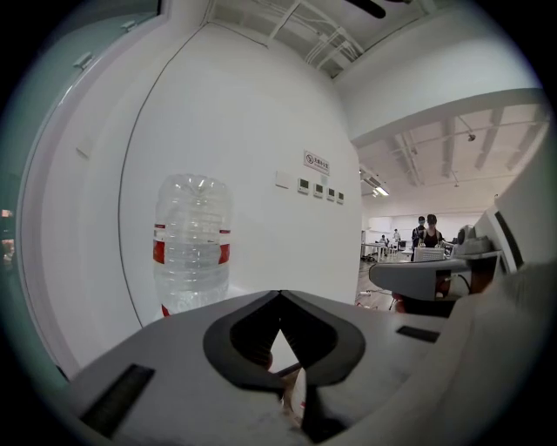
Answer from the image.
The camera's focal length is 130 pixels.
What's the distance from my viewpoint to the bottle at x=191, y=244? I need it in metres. Maybe 0.315 metres.
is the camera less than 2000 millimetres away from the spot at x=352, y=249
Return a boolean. true
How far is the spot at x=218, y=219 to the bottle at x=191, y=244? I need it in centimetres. It comes to 10.8 centimetres.
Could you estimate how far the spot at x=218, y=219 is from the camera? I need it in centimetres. About 37.9 centimetres.
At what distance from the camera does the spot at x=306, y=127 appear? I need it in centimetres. The spot at x=306, y=127 sits about 88.4 centimetres away.
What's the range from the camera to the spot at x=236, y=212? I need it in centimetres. About 62.0 centimetres from the camera.
